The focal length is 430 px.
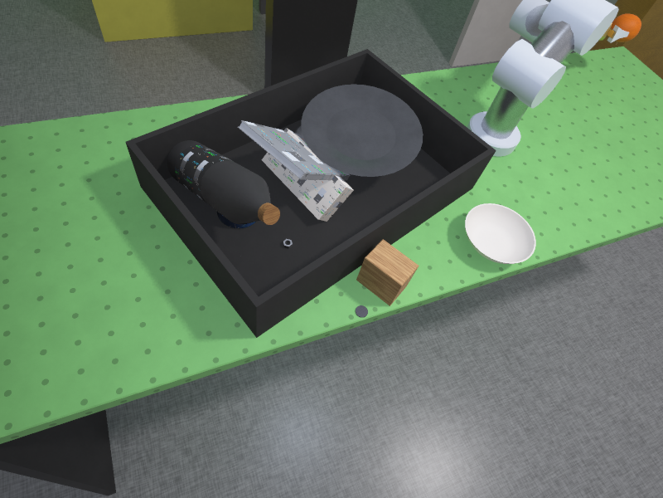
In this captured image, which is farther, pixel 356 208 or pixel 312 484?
pixel 312 484

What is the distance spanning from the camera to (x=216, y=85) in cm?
213.4

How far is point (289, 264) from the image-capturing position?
809 mm

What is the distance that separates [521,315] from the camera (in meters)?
1.657

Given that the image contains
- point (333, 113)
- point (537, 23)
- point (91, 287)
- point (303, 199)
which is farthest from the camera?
point (537, 23)

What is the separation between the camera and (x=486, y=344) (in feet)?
5.141

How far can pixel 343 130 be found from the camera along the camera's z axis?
0.924 meters

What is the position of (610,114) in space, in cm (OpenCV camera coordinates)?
(80.4, -38.8, 123.9)

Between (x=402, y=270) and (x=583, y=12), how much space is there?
2.133 ft

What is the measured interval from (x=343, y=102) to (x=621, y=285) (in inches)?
60.85

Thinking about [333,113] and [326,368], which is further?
[326,368]

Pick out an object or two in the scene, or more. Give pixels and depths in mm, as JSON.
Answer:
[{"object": "book", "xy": [290, 153], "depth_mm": 758}, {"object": "bottle", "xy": [222, 183], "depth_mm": 678}, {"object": "bowl", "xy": [500, 234], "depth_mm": 923}, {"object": "plate", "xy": [361, 130], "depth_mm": 929}]

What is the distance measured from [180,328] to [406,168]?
1.964 feet

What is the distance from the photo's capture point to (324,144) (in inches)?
35.12

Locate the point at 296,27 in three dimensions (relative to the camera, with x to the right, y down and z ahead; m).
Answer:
(-0.150, -0.941, 1.830)

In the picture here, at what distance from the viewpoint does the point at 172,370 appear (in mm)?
677

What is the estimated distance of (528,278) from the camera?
1759mm

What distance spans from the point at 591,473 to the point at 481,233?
1014 mm
